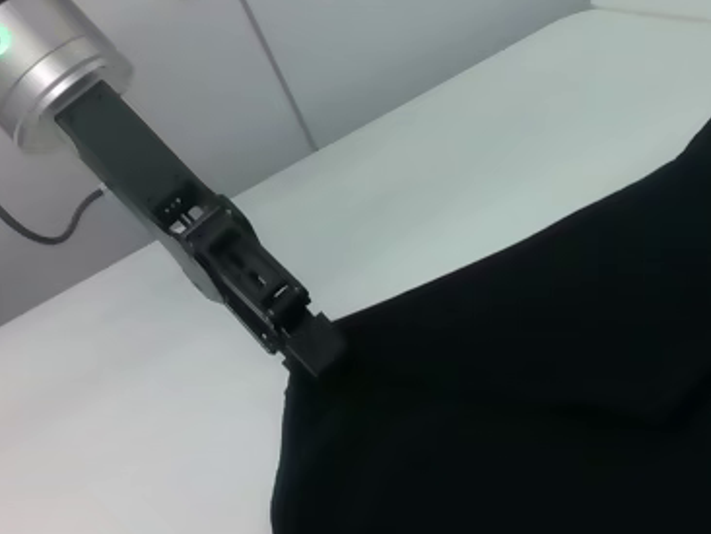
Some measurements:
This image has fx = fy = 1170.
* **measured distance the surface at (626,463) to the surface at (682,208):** 15.9 centimetres
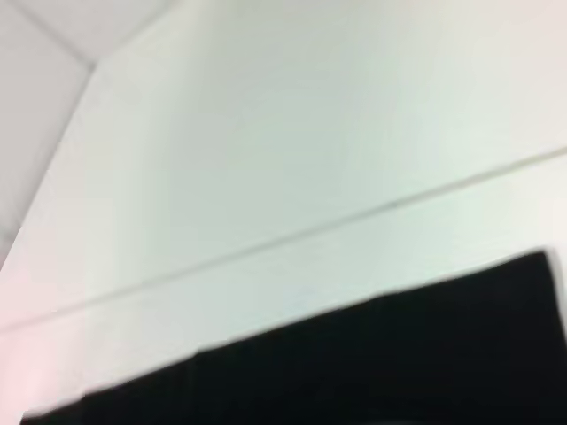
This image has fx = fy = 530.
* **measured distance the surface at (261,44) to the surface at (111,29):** 50.4 centimetres
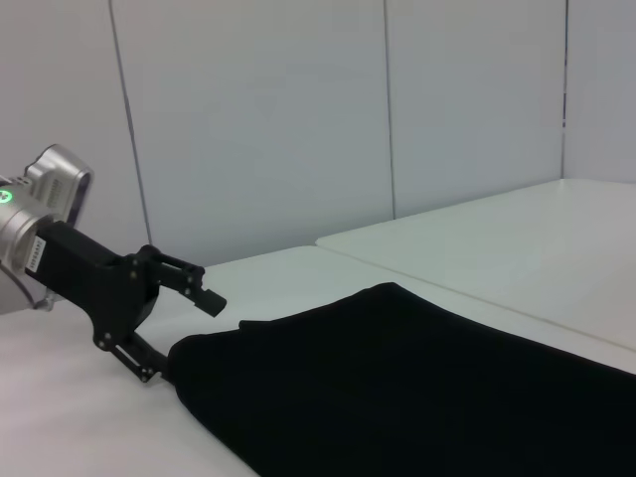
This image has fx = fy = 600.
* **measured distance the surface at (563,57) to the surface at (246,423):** 97.0 centimetres
